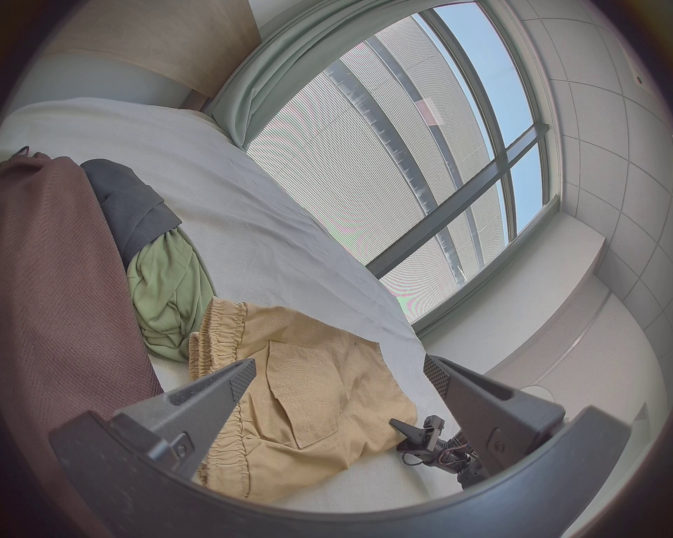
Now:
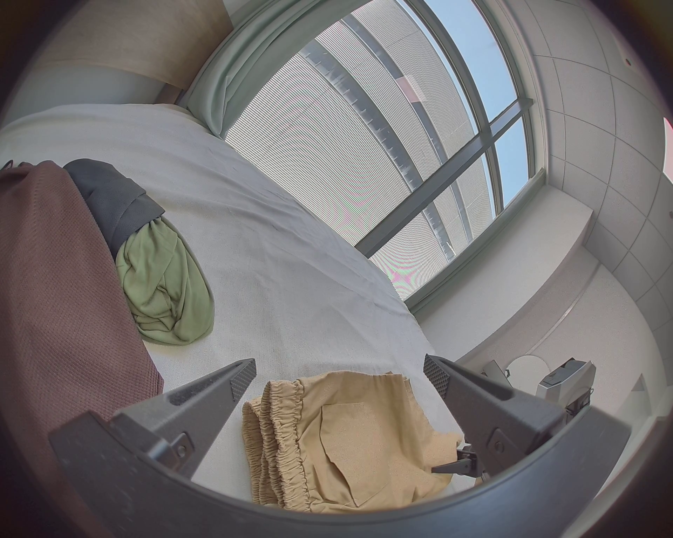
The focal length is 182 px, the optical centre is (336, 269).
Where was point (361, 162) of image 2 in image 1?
[378, 183]
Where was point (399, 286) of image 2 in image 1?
[407, 310]
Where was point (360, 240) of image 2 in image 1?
[371, 261]
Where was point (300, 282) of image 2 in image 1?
[310, 303]
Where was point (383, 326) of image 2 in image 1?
[389, 352]
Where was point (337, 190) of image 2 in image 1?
[352, 209]
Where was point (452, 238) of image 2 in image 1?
[463, 262]
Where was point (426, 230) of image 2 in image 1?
[438, 254]
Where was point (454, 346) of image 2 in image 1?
hidden
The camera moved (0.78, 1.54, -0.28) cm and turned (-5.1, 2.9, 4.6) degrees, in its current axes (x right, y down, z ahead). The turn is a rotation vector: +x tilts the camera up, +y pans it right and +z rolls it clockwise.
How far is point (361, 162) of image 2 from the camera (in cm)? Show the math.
Match in image 1: (378, 183)
Lens distortion: too large to triangulate
Estimated depth ≈ 111.6 cm
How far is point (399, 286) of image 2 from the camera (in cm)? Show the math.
Match in image 1: (407, 310)
Lens distortion: small
Without the rotation = (407, 310) rotated by (5.1, -2.9, -4.6) degrees = (398, 287)
Shift in x = 398 - 399 = -1 px, too small to triangulate
Estimated depth ≈ 189.2 cm
